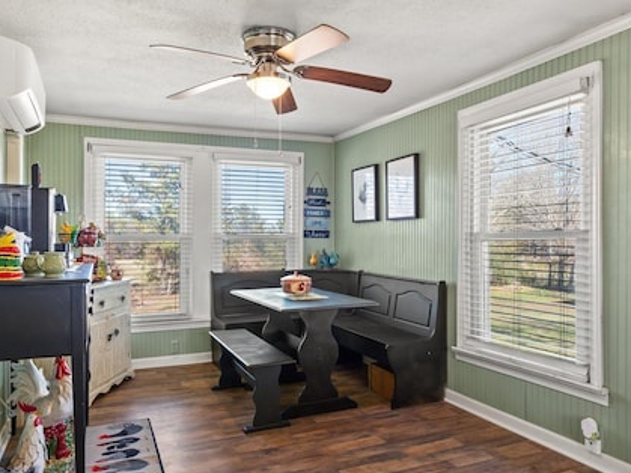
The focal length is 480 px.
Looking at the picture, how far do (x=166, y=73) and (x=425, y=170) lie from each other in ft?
7.38

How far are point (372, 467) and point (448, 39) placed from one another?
2.54 m

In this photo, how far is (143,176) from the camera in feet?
15.7

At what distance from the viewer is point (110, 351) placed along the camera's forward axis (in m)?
3.96

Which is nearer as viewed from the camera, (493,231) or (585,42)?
(585,42)

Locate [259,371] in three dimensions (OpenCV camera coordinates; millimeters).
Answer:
(-386, 924, 3258)

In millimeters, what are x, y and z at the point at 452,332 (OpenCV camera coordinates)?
(1080, 762, 3862)

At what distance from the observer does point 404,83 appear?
3755mm

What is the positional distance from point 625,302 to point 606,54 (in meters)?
1.37

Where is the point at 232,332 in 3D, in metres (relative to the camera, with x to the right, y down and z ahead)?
(-0.73, 0.84, 4.18)

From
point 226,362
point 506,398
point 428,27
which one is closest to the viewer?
point 428,27

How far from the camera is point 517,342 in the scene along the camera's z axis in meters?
3.36

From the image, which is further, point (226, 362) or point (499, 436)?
point (226, 362)

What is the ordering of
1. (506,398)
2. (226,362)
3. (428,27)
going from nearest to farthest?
(428,27) < (506,398) < (226,362)

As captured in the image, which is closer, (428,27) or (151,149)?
(428,27)

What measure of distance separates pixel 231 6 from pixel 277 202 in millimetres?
3052

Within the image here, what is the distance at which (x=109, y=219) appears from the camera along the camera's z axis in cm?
461

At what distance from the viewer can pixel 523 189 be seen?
334 centimetres

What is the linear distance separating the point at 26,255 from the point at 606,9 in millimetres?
3189

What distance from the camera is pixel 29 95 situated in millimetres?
2501

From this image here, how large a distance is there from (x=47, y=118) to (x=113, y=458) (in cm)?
317

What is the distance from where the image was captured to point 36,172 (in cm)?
292

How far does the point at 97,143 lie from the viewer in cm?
455
